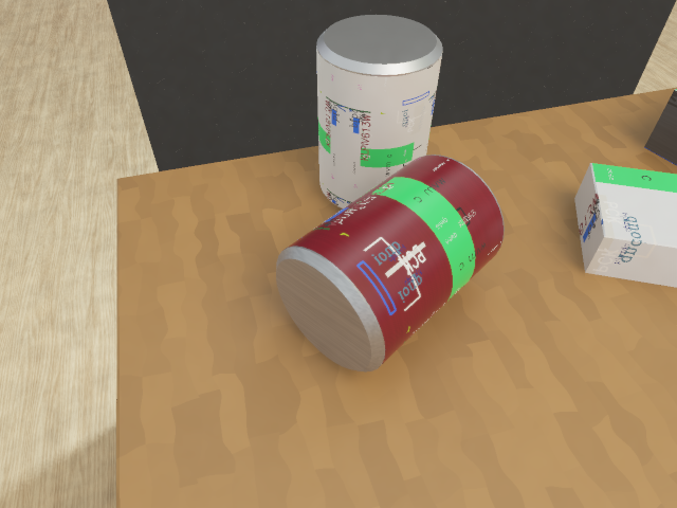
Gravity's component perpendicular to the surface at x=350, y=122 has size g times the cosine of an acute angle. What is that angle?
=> Around 90 degrees
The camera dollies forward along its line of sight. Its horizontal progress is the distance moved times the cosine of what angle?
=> Around 47 degrees
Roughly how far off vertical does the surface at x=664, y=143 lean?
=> Around 0 degrees
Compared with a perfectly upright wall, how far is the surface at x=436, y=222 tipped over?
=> Around 61 degrees
